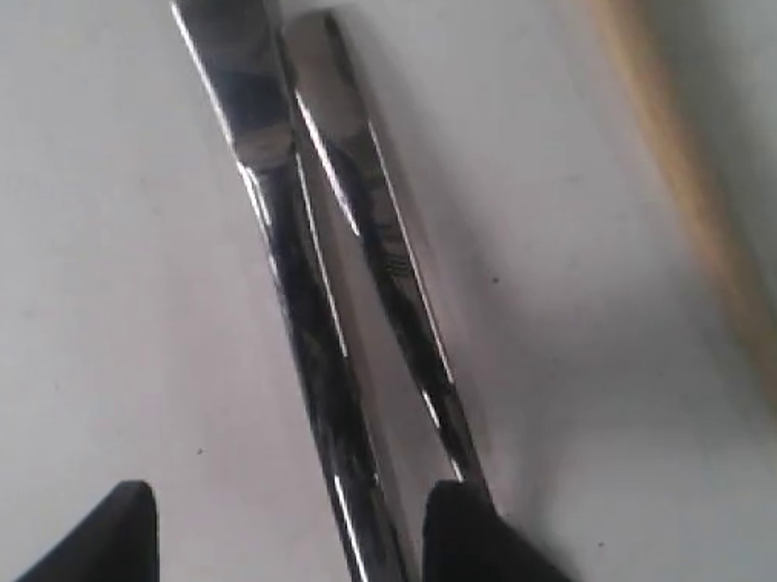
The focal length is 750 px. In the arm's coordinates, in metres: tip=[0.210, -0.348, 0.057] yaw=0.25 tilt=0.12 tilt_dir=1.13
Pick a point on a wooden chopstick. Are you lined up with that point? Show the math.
Wooden chopstick: at (699, 200)
Where the gripper would land: (282, 469)
Error right in the picture: about 0.072 m
Error up in the picture: about 0.050 m
Picture right, in the arm's axes = (cos(yaw), sin(yaw)) = (cos(0.25), sin(0.25)) = (0.969, 0.247)
Picture up, in the arm's axes = (-sin(yaw), cos(yaw)) = (-0.247, 0.969)
Move = error right * picture right + error up * picture up = 0.072 * (0.969, 0.247) + 0.050 * (-0.247, 0.969) = (0.057, 0.066) m
Goal = tip + move = (0.210, -0.348) + (0.057, 0.066) = (0.267, -0.282) m
Distance to move = sqrt(0.057^2 + 0.066^2) = 0.087 m
Lined up (within 0.02 m)? 0.087 >= 0.02, so no
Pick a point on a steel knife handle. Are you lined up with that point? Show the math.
Steel knife handle: at (309, 338)
Where the gripper would land: (282, 469)
Error right in the picture: about 0.004 m
Error up in the picture: about 0.026 m
Picture right, in the arm's axes = (cos(yaw), sin(yaw)) = (cos(0.25), sin(0.25)) = (0.969, 0.247)
Picture up, in the arm's axes = (-sin(yaw), cos(yaw)) = (-0.247, 0.969)
Move = error right * picture right + error up * picture up = 0.004 * (0.969, 0.247) + 0.026 * (-0.247, 0.969) = (-0.003, 0.026) m
Goal = tip + move = (0.210, -0.348) + (-0.003, 0.026) = (0.207, -0.322) m
Distance to move = sqrt((-0.003)^2 + 0.026^2) = 0.026 m
Lined up (within 0.02 m)? 0.026 >= 0.02, so no
